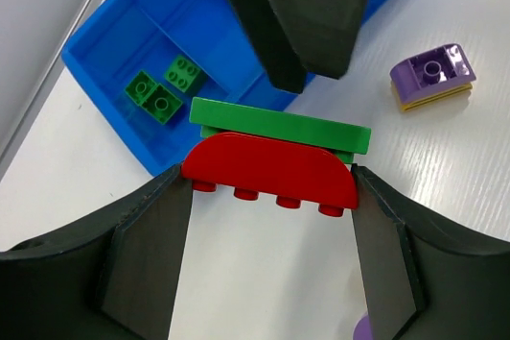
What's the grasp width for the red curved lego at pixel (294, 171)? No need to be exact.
around 19 mm
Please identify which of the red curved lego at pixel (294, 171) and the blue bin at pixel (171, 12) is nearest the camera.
the red curved lego
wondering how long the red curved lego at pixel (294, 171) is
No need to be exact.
around 59 mm
